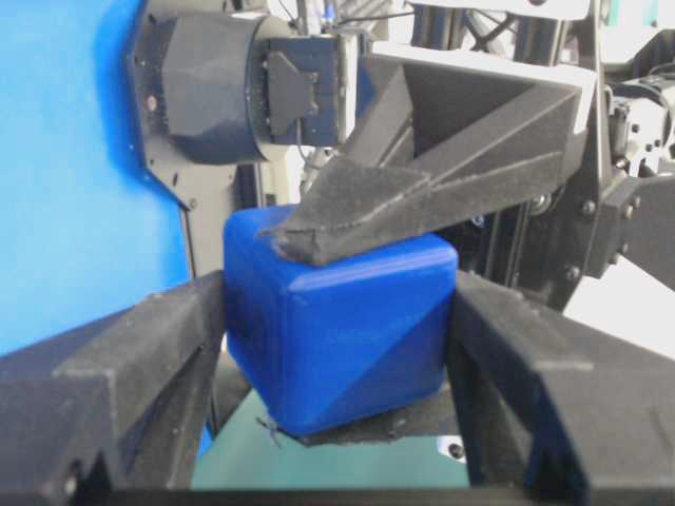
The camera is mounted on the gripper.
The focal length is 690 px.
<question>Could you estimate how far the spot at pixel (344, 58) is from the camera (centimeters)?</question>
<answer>~53 cm</answer>
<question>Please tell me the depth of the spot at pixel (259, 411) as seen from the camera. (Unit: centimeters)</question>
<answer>~75 cm</answer>
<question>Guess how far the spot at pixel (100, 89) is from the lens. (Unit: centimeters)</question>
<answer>~49 cm</answer>
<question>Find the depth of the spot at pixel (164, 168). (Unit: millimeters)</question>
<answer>~545 mm</answer>
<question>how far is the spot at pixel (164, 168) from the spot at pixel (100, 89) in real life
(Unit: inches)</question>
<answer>~3 in</answer>
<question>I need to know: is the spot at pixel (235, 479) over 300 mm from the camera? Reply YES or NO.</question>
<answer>YES</answer>
